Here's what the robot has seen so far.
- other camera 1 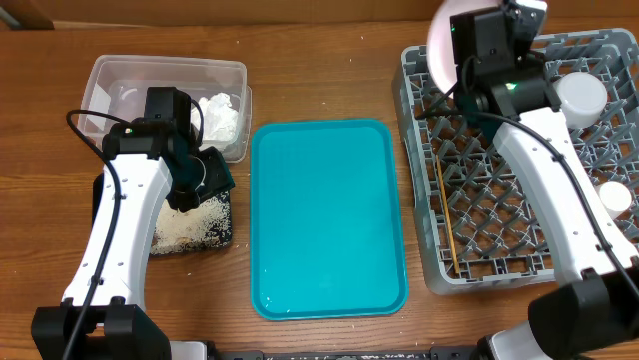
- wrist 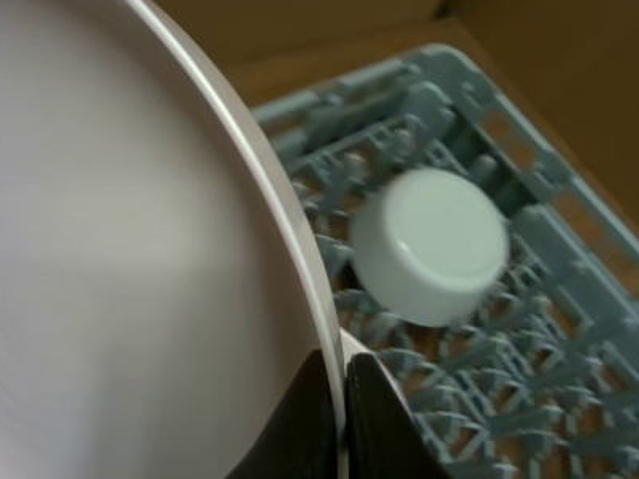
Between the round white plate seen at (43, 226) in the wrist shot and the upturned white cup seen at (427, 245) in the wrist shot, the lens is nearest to the round white plate.
